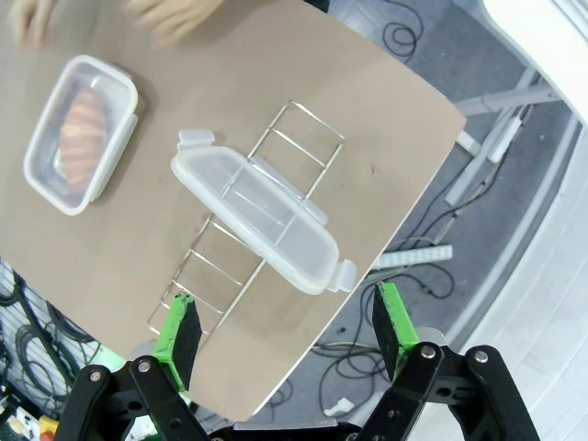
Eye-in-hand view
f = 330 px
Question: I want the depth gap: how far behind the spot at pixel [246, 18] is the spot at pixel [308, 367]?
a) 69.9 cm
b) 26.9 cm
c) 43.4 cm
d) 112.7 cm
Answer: d

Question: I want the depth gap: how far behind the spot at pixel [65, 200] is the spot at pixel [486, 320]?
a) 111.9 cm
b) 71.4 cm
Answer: a

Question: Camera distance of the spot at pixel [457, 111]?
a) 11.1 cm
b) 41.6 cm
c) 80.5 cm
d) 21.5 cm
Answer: b

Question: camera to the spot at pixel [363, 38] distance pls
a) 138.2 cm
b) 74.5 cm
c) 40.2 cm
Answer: c

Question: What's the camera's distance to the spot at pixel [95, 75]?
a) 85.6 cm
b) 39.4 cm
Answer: b

